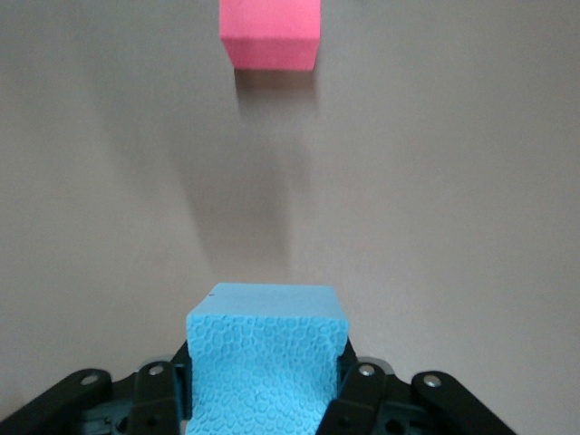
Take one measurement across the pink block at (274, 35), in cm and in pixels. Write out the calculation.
Actual size ≈ 5.8 cm
Endpoints: (220, 35), (319, 35)
Size in the image = 319 − 220 = 99 px
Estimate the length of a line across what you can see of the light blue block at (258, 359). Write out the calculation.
Actual size ≈ 5.0 cm
Endpoints: (192, 359), (336, 359)
Size in the image = 336 − 192 = 144 px
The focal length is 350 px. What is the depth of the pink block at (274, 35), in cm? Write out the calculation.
Depth = focal length × actual size ÷ size in the image = 350 × 5.8 ÷ 99 = 20.5 cm
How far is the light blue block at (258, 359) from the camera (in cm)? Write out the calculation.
Depth = focal length × actual size ÷ size in the image = 350 × 5.0 ÷ 144 = 12.2 cm
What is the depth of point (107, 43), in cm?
26.0
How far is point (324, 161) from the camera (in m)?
0.271
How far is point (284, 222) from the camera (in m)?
0.276
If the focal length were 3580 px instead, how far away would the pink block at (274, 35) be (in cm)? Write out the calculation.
Depth = focal length × actual size ÷ size in the image = 3580 × 5.8 ÷ 99 = 209.7 cm
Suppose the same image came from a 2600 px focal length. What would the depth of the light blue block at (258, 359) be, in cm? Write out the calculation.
Depth = focal length × actual size ÷ size in the image = 2600 × 5.0 ÷ 144 = 90.3 cm
